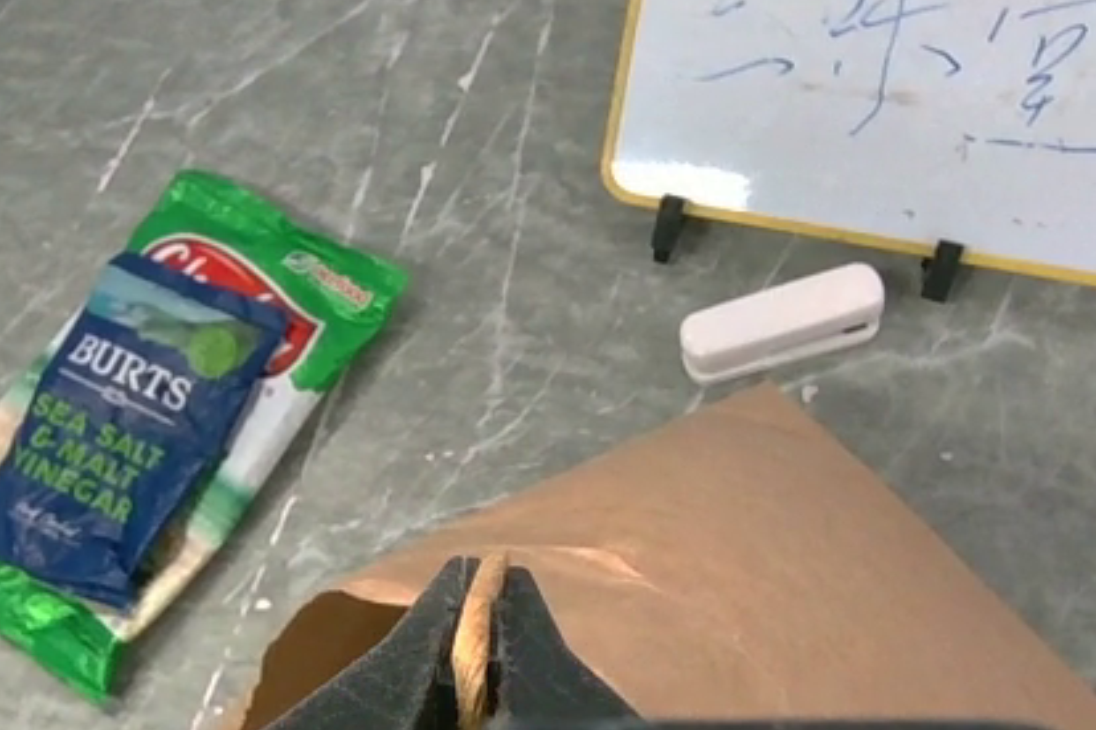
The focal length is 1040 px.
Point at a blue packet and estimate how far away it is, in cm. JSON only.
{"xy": [141, 398], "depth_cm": 58.7}
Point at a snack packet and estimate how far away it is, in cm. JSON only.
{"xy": [210, 228], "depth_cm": 63.3}
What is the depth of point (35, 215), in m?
0.701
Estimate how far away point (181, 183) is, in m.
0.657
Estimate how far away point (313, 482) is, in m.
0.589
